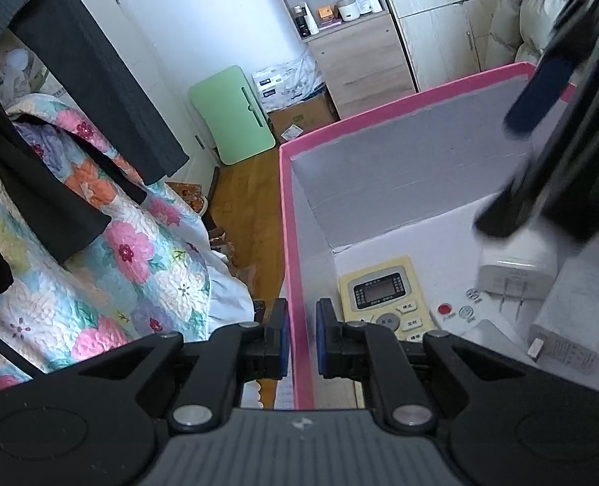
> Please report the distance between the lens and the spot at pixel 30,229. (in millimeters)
617
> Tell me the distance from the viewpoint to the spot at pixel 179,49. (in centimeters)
194.3
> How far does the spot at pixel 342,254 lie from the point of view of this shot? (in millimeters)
312
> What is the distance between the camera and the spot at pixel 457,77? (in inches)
68.3
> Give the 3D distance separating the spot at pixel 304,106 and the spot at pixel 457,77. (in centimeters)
86.6
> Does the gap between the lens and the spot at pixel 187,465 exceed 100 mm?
nope
